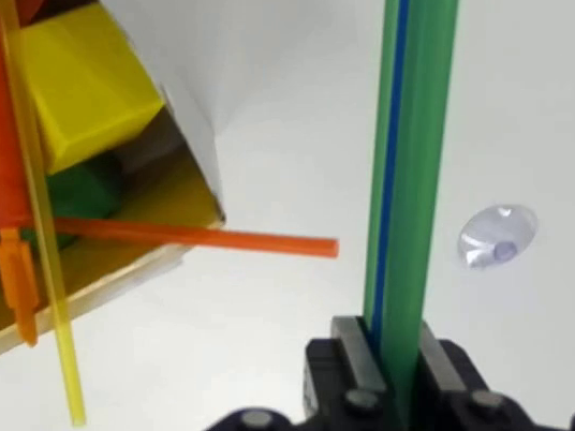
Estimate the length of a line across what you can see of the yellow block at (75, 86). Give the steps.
Physical span ≈ 4.6 cm
Endpoints: (35, 101), (139, 63)
Span in the image = sqrt((139 - 35)^2 + (101 - 63)^2) = 111 px
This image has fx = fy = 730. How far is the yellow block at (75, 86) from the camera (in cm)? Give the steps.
Distance = focal length * physical span / span in the image = 730 * 4.6 / 111 = 30.3 cm
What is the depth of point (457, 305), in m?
0.473
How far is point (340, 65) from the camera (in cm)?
38.0
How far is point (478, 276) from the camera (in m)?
0.462
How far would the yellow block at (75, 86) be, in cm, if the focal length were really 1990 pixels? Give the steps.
Distance = focal length * physical span / span in the image = 1990 * 4.6 / 111 = 82.5 cm
